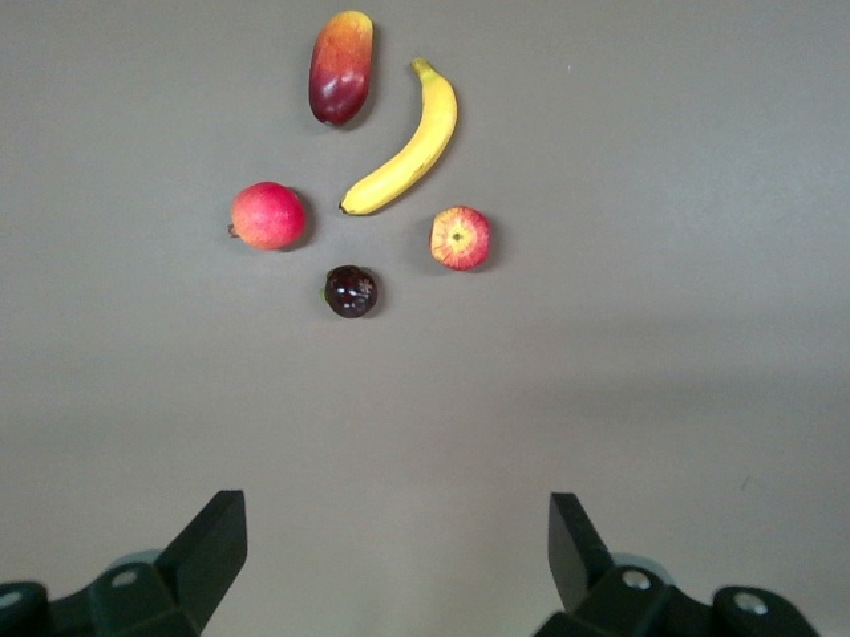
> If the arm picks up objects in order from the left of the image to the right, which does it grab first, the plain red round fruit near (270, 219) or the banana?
The plain red round fruit.
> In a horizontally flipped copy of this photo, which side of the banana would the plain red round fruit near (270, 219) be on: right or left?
Right.
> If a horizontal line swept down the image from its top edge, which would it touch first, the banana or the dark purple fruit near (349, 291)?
The banana.
